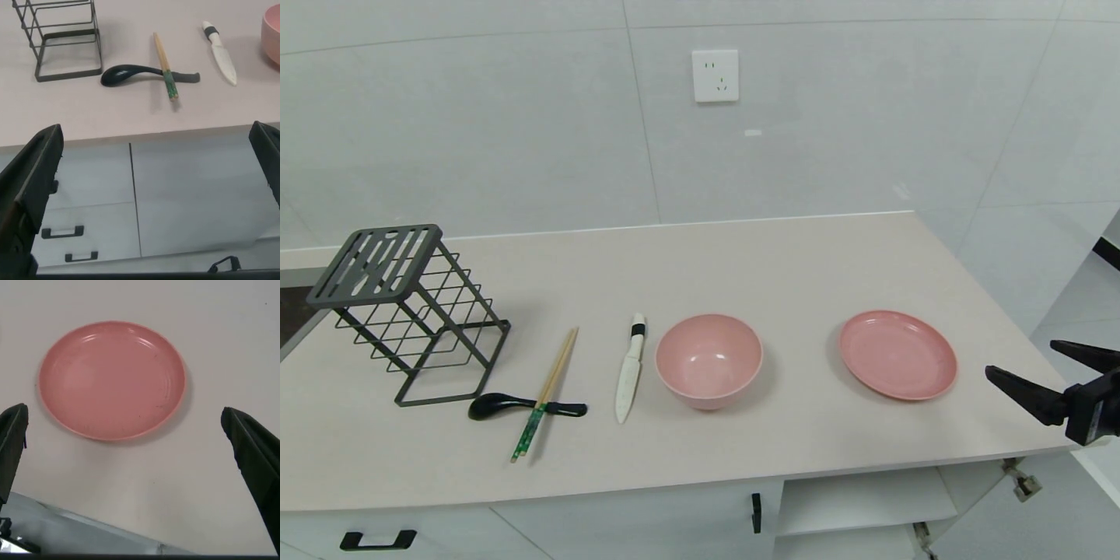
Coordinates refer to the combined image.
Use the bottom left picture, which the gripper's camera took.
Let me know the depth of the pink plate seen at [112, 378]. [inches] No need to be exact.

About 14 in from the camera.

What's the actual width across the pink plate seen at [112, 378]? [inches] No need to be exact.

7 in

